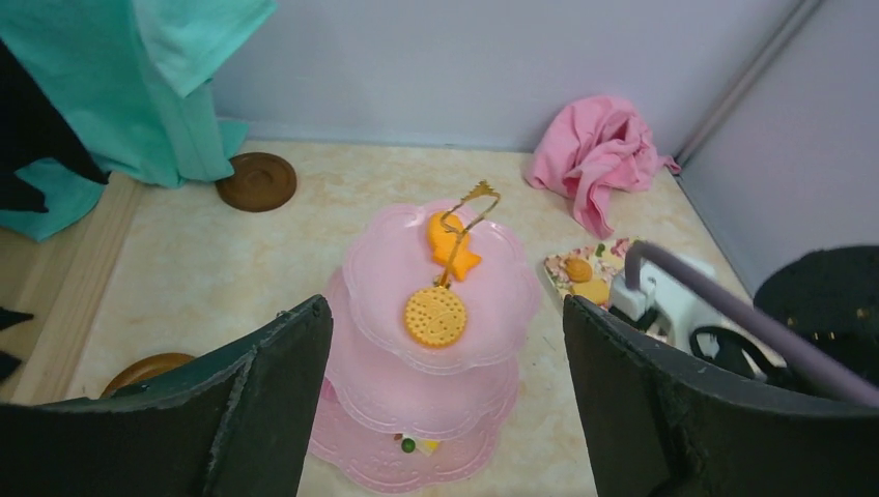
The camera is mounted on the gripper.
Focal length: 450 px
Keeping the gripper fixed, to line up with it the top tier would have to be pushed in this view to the right.
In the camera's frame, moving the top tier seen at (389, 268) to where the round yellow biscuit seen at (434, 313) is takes 4 centimetres right, 3 centimetres down and 2 centimetres back.
